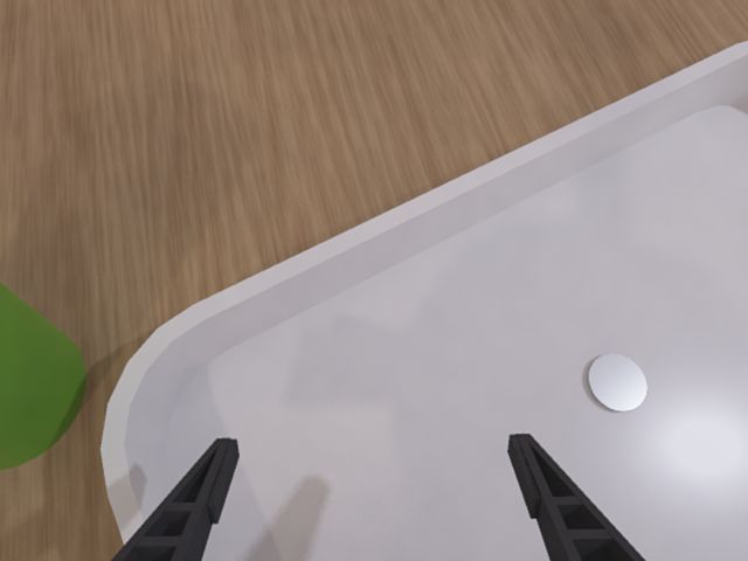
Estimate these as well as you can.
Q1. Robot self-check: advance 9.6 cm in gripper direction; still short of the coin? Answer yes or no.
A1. no

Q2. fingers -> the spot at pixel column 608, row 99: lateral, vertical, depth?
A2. right by 10.2 cm, up by 5.7 cm and forward by 14.6 cm

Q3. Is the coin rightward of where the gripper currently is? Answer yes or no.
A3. yes

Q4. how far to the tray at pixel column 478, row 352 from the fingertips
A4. 7.3 cm

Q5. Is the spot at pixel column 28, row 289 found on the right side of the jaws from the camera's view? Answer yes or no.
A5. no

